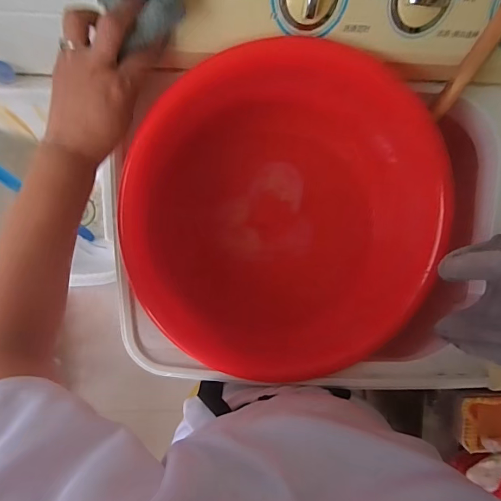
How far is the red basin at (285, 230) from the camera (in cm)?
49.5
